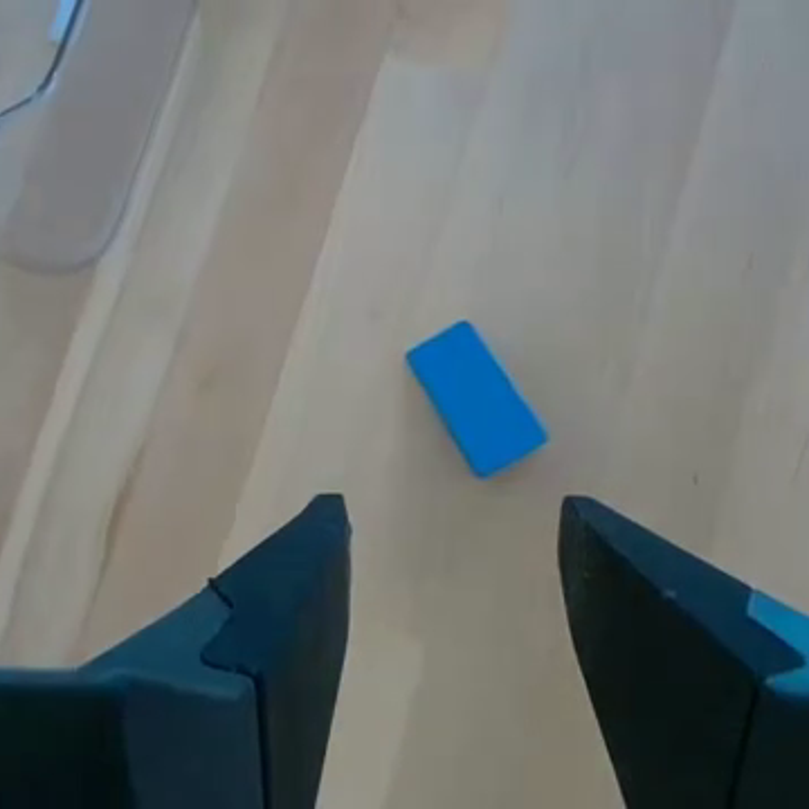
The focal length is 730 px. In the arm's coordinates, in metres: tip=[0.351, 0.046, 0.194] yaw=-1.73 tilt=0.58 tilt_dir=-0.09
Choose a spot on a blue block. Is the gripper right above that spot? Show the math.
Blue block: pixel (475, 403)
Spot straight below the gripper: (434, 567)
Gap right in the picture ~ 0.017 m
Gap up in the picture ~ 0.065 m
Picture right, in the arm's axes = (cos(yaw), sin(yaw)) = (cos(-1.73), sin(-1.73)) = (-0.159, -0.987)
Picture up, in the arm's axes = (-sin(yaw), cos(yaw)) = (0.987, -0.159)
Move = gap right * picture right + gap up * picture up = 0.017 * (-0.159, -0.987) + 0.065 * (0.987, -0.159) = (0.061, -0.027) m
Goal = tip + move = (0.351, 0.046) + (0.061, -0.027) = (0.412, 0.019) m
Distance to move = sqrt(0.061**2 + (-0.027)**2) = 0.067 m
Lined up (within 0.02 m)? 0.067 >= 0.02, so no
